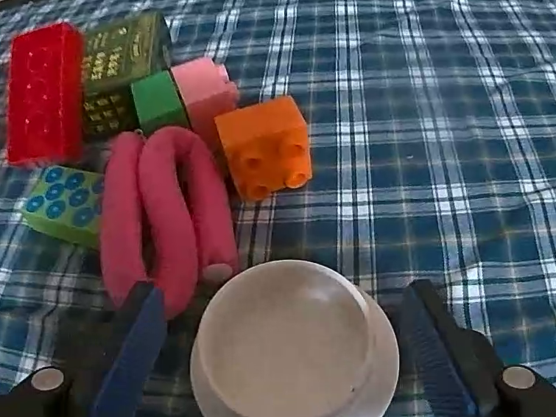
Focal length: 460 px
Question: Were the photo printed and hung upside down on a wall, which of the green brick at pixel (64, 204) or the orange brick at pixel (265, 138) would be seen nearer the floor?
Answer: The orange brick.

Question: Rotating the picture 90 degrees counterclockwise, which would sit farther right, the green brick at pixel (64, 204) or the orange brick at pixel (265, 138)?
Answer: The green brick.

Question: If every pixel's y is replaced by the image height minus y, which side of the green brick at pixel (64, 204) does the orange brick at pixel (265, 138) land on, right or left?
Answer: Right.

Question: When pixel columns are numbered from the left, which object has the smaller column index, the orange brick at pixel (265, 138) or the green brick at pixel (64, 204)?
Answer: The green brick.

